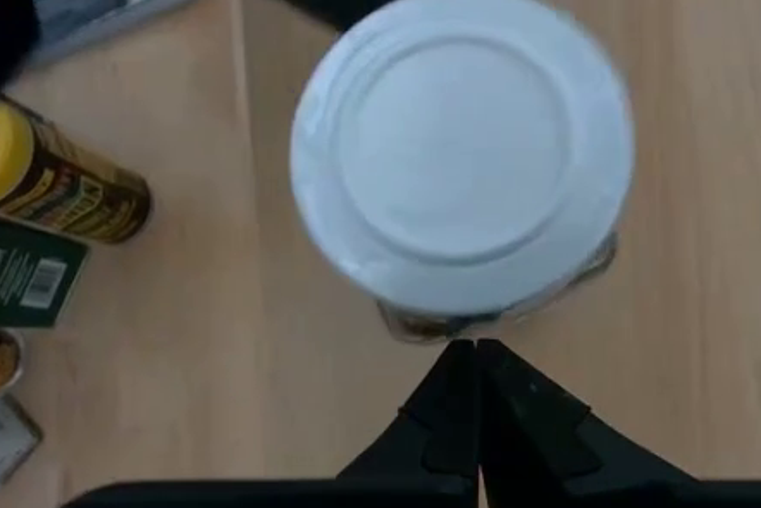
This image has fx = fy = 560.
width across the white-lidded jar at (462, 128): 4.7 centimeters
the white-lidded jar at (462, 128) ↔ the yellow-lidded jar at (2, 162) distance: 26.5 centimeters
